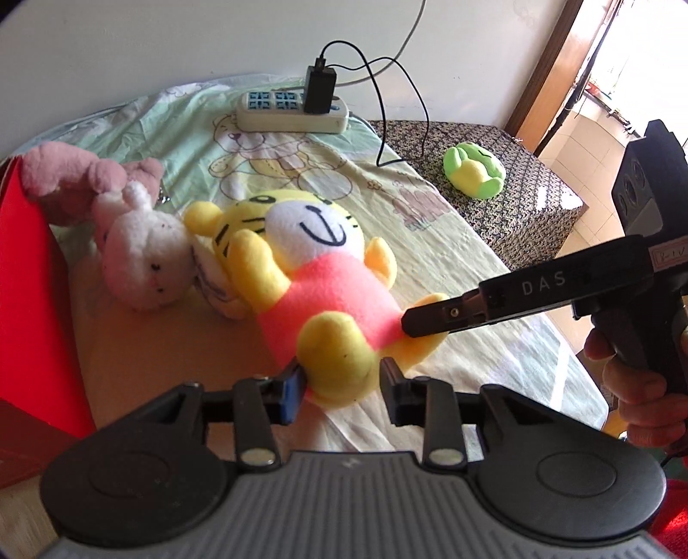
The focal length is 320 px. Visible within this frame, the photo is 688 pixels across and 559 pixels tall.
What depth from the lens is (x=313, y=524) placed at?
0.042 meters

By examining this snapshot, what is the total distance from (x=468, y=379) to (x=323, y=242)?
0.549 feet

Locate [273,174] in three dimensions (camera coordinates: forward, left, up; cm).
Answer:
(35.9, 9.8, 13.3)

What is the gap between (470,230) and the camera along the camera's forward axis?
0.379 metres

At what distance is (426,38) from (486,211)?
0.495 meters

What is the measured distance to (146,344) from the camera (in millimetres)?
205

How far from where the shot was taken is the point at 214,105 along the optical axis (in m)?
0.434

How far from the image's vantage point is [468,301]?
15.0 cm

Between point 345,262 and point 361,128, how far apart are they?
0.376 metres

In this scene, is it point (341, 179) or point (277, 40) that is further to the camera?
point (277, 40)

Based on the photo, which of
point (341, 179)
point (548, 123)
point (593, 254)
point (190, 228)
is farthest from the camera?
point (548, 123)

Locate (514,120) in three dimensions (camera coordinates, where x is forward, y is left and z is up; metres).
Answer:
(1.082, -0.662, 0.687)

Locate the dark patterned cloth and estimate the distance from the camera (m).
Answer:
(529, 193), 0.792 m

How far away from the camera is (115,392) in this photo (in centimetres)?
17.6

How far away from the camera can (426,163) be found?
71.9 centimetres

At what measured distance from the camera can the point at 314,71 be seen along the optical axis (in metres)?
0.359

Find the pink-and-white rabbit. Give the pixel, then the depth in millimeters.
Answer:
[137, 257], 177 millimeters

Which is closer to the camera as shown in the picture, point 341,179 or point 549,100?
point 341,179

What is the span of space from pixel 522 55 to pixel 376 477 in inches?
51.30

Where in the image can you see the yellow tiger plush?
[297,275]
